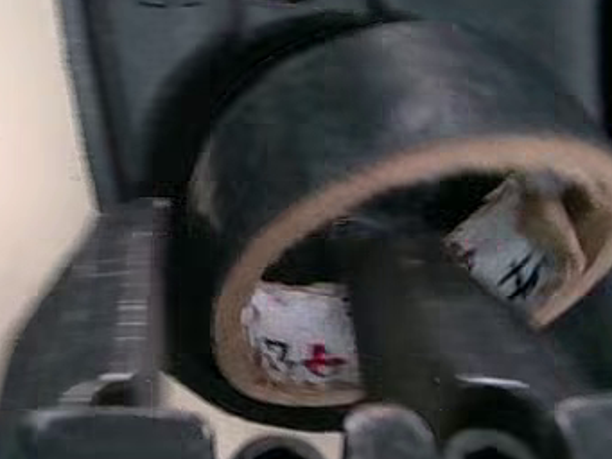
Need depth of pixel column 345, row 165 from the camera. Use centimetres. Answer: 7.8 cm
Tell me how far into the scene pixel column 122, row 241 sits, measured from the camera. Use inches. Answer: 3.3 in
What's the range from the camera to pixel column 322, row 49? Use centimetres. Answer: 9.3 cm
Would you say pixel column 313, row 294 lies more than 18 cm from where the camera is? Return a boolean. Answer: false
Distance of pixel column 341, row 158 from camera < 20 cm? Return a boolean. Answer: true
